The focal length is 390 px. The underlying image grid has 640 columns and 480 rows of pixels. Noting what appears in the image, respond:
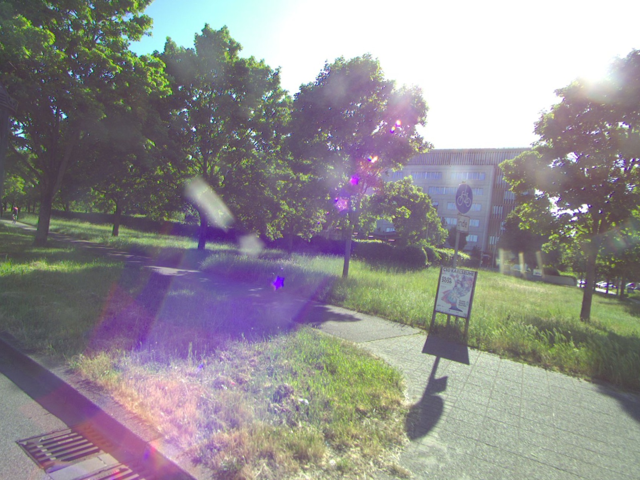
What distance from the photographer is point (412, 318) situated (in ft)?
27.1

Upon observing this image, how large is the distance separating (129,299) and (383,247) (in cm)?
3310

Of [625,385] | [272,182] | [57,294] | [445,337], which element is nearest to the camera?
[625,385]

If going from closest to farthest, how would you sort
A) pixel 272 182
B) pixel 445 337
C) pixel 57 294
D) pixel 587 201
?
pixel 57 294
pixel 445 337
pixel 587 201
pixel 272 182

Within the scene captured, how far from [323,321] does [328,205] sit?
30.9 ft

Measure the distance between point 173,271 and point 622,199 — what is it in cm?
1422

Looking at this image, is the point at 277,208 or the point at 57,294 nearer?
the point at 57,294

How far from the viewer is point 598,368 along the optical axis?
620 cm

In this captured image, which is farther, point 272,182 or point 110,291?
point 272,182

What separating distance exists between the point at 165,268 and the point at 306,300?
6.17 meters

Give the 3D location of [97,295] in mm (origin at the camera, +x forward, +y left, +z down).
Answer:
(6309, 3684, 891)

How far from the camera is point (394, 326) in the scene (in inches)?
301

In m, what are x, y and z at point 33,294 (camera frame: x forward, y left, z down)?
(6.06, 4.60, 0.84)

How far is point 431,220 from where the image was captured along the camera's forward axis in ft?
135

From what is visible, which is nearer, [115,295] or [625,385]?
[625,385]

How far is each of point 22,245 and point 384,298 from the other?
48.6 feet

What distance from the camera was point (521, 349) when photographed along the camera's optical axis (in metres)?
6.76

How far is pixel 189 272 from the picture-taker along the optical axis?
42.7 ft

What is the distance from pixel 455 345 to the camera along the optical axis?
6809mm

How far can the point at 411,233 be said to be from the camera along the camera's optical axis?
41952 millimetres

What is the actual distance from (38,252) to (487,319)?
13575 mm

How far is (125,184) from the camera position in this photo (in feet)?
72.4

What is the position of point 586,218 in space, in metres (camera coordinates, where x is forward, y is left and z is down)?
(16.37, -10.53, -0.80)
